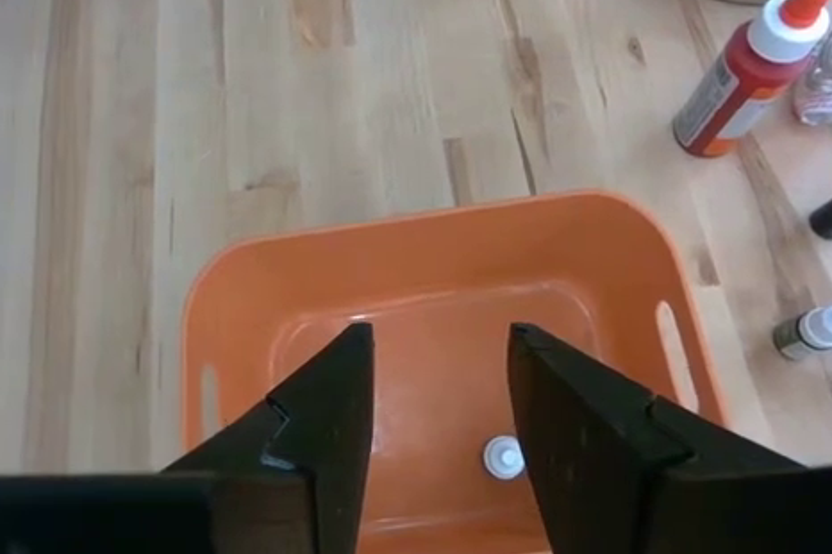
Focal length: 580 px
how much do we shift the wrist sideways to center the fingers on the round cap seen at (831, 324)
Report lengths in centimeters.
right by 18.3
Give the lateral move that would center the gripper on the orange tray seen at (556, 261). Report lengths in centimeters.
right by 6.9
Moving forward 6 centimeters along where it's aimed, does the hand stay short of the round cap seen at (831, 324)?
yes
I need the approach-axis distance from the fingertips to the orange tray seen at (556, 261). Report lengths in centimeters. Digits only.
17.7
